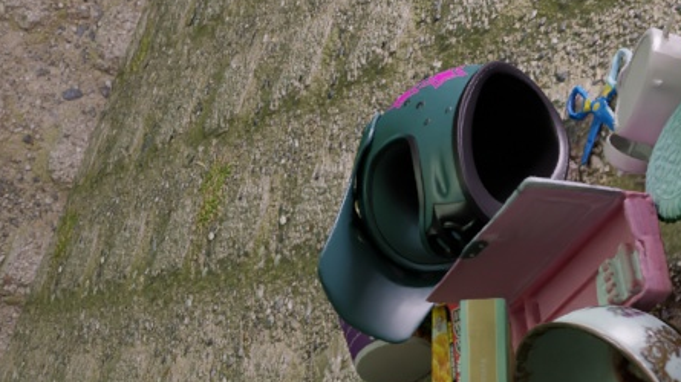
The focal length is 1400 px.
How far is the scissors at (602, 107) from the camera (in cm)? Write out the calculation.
Edges: (616, 51), (588, 164)
Physical size parallel to the image plane ≈ 11.3 cm
Apparent size = sqrt((616 - 588)^2 + (164 - 51)^2) = 116 px
Depth = focal length * physical size / apparent size = 1400 * 11.3 / 116 = 136.4 cm
